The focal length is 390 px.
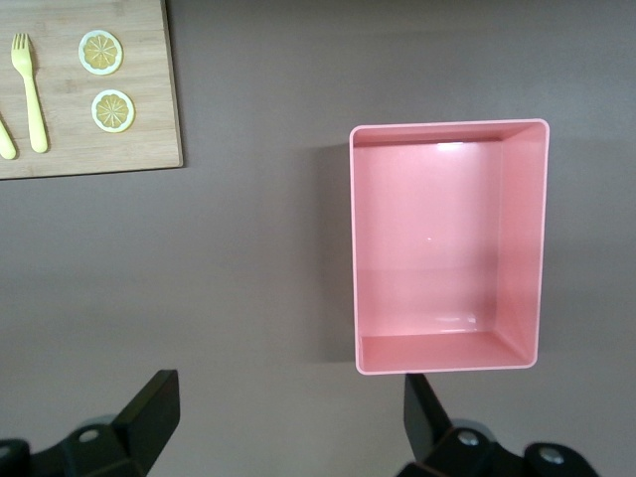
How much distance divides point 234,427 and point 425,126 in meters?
0.55

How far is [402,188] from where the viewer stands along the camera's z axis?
0.57m

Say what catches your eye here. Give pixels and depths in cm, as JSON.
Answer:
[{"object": "bin", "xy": [447, 248], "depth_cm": 58.5}]

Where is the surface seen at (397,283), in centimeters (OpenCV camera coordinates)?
(11.8, 6.7, 59.3)

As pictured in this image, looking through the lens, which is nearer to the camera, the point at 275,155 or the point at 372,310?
the point at 275,155

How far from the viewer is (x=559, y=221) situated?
1.889ft

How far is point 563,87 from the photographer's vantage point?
54.6cm

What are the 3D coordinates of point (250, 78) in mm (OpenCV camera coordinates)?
(-99, -232, 548)

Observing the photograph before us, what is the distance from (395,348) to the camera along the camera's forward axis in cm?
57.0

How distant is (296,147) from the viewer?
56.3cm

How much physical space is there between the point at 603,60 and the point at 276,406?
71.4cm

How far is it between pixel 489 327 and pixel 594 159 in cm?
29.5

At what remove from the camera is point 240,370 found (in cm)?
61.7

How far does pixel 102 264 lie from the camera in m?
0.59

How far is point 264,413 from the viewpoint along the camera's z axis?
62.9cm

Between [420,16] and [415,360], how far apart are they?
1.573 feet
